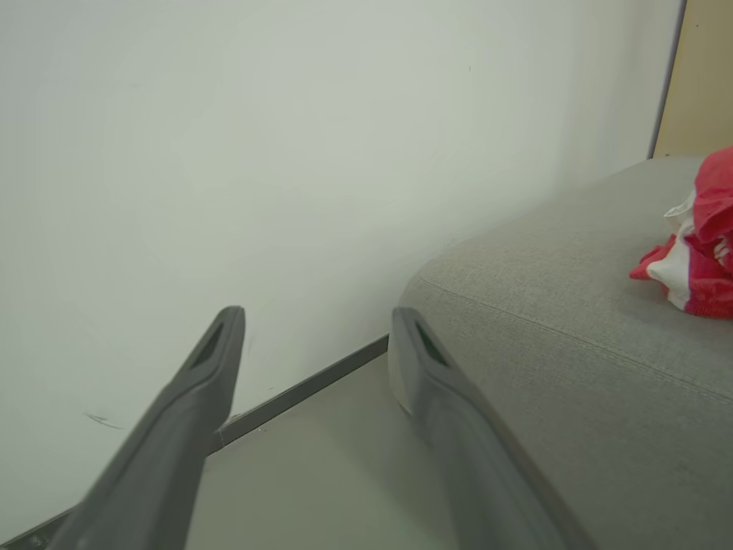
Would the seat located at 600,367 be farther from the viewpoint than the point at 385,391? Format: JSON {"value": false}
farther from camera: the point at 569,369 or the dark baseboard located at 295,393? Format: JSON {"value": "dark baseboard located at 295,393"}
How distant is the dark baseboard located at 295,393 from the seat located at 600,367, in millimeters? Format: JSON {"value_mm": 608}
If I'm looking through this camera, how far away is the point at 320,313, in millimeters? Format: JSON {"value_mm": 815}
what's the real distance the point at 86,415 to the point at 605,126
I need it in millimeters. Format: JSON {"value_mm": 1808}
